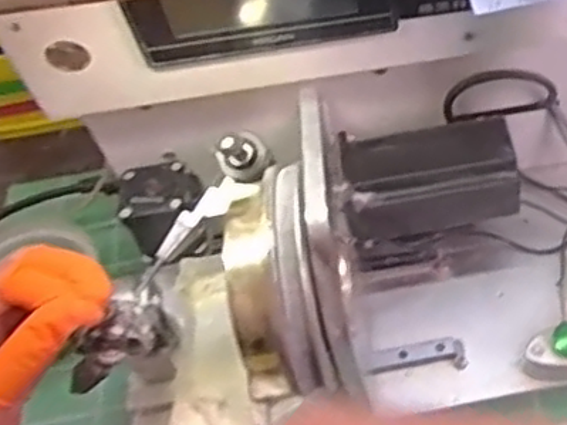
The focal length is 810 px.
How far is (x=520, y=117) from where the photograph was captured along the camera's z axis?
584 millimetres

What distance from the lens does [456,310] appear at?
57.5 cm

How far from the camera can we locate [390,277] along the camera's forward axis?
59.3cm

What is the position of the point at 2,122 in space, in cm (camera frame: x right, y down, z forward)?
(-24.3, -8.6, 81.3)

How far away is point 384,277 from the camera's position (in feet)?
1.944

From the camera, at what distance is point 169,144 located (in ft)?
1.926

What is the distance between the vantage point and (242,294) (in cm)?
41.7

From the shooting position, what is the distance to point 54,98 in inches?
19.32

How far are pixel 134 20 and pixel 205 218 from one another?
0.367 feet

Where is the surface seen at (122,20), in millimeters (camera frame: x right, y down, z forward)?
(-78, -99, 434)

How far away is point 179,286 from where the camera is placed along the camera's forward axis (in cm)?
60.5

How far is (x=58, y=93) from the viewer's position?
0.487 meters

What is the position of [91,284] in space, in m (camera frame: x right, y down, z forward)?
(-0.091, 0.034, 0.455)
